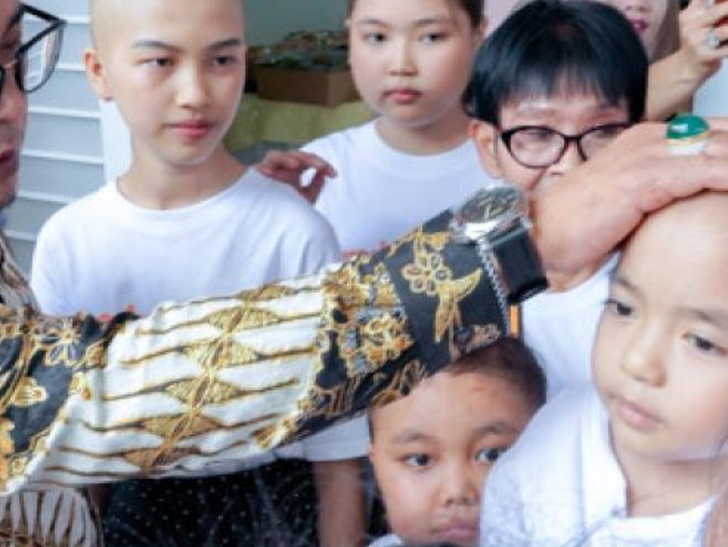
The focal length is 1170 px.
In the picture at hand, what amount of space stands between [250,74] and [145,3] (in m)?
2.81

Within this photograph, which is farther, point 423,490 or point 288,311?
point 423,490

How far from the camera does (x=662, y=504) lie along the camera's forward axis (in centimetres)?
111

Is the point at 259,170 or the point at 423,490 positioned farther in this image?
the point at 259,170

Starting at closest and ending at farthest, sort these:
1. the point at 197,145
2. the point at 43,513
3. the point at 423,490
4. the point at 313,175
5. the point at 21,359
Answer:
1. the point at 21,359
2. the point at 43,513
3. the point at 423,490
4. the point at 197,145
5. the point at 313,175

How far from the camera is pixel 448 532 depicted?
141cm

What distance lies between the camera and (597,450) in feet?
3.82

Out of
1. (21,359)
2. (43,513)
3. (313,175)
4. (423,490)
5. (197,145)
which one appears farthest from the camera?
(313,175)

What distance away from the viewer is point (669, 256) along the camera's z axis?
1.01 metres

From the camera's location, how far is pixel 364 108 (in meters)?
4.06

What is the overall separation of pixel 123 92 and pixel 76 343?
91cm

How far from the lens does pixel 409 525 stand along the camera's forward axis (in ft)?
4.70

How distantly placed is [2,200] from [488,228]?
49 centimetres

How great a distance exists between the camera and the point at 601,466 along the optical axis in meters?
1.15

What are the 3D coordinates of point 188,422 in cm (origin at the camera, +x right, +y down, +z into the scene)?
(-13, 11, 84)

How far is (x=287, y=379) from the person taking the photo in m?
0.84

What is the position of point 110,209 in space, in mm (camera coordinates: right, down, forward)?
(-383, -96, 1740)

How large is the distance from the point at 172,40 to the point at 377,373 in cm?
94

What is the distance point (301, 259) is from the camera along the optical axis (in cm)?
170

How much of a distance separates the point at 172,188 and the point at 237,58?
0.22m

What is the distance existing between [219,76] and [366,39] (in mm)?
408

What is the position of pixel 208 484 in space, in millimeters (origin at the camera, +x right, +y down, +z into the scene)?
(-218, 295, 1618)

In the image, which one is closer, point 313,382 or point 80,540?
point 313,382
